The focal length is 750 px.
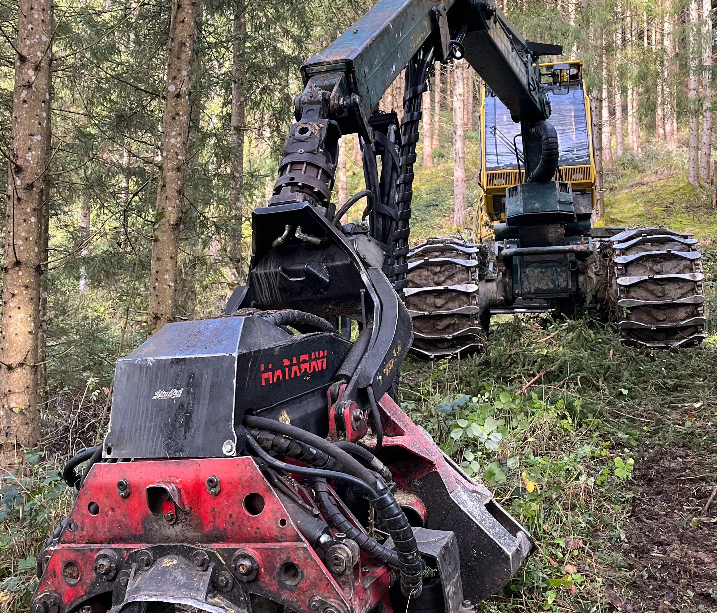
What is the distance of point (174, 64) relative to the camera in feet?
21.3

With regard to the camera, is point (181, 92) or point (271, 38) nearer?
point (181, 92)

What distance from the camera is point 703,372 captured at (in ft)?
22.6

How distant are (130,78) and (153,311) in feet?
13.7

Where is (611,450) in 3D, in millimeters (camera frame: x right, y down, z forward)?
(1856, 1058, 5411)

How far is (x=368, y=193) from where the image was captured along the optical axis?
393 cm

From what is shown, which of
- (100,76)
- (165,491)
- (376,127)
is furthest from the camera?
(100,76)

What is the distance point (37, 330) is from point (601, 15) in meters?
16.4

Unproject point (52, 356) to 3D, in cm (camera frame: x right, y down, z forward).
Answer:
(-300, 49, 764)

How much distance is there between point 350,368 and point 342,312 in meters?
0.40

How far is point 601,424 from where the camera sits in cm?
581

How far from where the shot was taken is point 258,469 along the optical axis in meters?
2.40

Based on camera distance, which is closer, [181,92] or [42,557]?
[42,557]

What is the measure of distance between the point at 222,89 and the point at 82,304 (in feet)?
17.4

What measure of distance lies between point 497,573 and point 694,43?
64.9 feet

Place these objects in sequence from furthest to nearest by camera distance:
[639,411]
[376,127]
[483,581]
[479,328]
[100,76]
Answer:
1. [100,76]
2. [479,328]
3. [639,411]
4. [376,127]
5. [483,581]

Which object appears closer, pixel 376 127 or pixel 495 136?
pixel 376 127

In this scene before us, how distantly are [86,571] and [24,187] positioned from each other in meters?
4.12

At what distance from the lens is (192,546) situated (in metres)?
2.45

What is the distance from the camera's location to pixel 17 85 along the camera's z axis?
582 cm

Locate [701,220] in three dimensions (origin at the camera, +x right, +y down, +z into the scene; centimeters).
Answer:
(862, -215, 1835)

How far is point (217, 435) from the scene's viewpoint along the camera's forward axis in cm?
250

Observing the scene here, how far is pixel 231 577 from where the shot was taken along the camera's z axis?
236cm
